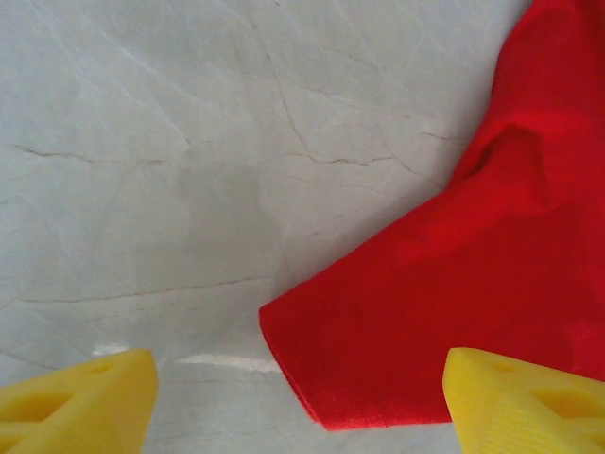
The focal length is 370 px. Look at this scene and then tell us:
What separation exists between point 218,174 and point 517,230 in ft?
0.423

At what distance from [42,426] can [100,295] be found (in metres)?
0.082

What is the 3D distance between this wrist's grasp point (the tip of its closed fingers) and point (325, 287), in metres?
0.057

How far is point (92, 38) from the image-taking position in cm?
12.7

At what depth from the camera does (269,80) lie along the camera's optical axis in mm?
140

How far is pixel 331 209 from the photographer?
0.149 m

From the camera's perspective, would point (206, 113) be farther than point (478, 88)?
No

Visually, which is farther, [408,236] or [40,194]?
[408,236]

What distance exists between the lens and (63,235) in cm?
13.1

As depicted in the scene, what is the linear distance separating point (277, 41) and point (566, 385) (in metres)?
0.135

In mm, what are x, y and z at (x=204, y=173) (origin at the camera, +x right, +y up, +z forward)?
(-34, 20, 138)

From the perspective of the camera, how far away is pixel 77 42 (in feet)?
0.413

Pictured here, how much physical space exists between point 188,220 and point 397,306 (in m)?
0.091

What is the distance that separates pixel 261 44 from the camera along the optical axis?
0.138 m

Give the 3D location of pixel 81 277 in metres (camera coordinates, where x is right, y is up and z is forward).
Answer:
(-0.078, -0.018, 0.133)

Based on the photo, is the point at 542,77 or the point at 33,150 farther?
the point at 542,77

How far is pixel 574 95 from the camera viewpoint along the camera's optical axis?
0.521ft

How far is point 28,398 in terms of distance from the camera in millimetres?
70

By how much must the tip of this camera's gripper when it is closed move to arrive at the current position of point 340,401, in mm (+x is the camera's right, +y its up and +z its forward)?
(16, -32, 51)

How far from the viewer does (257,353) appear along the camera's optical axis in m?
0.150

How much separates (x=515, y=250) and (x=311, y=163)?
0.322 feet

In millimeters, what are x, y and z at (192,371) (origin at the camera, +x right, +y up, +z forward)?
(-41, -56, 145)

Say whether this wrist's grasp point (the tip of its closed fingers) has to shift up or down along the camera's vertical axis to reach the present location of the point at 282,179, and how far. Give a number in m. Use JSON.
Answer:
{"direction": "up", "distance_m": 0.054}

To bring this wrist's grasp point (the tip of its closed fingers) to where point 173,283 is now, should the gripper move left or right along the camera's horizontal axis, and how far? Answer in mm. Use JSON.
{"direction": "left", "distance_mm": 48}
